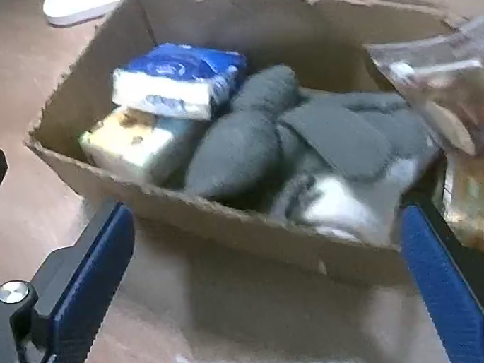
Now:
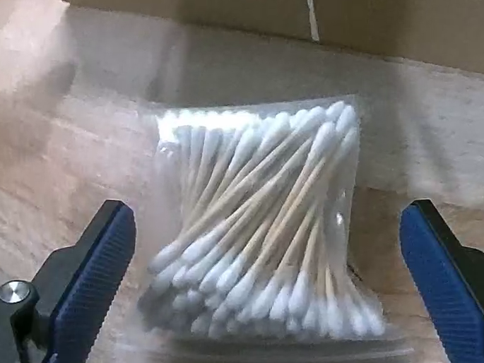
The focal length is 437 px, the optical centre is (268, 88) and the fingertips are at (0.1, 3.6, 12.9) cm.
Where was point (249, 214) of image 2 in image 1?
out of view
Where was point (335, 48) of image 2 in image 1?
[342, 282]
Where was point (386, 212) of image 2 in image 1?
out of view
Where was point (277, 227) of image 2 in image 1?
out of view
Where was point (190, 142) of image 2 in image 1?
out of view
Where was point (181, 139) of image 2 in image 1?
out of view
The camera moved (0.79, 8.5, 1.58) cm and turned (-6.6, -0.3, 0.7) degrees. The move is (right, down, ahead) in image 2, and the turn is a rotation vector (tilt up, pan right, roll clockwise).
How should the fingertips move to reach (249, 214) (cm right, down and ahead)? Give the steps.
In image 1: out of view, so can't triangulate
Estimated depth ≈ 11.8 cm
Right of the camera = (x - centre x) * depth / focal length = (249 - 268) * 11.8 / 437 = -0.5 cm
Down from the camera = (y - centre y) * depth / focal length = (214 - 88) * 11.8 / 437 = 3.4 cm
From the fingertips = (right, down, depth) - fingertips = (-0.5, 3.4, 11.8) - (0.1, 3.6, 12.9) = (-0.6, -0.2, -1.1) cm
Between the fingers? yes
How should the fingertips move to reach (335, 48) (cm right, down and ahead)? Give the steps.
In image 1: (342, 282)
Lens distortion: too large to triangulate
Estimated depth ≈ 18.3 cm
Right of the camera = (x - centre x) * depth / focal length = (335 - 268) * 18.3 / 437 = 2.8 cm
Down from the camera = (y - centre y) * depth / focal length = (48 - 88) * 18.3 / 437 = -1.7 cm
From the fingertips = (right, down, depth) - fingertips = (2.8, -1.7, 18.3) - (0.1, 3.6, 12.9) = (2.7, -5.3, 5.4) cm
Between the fingers? no
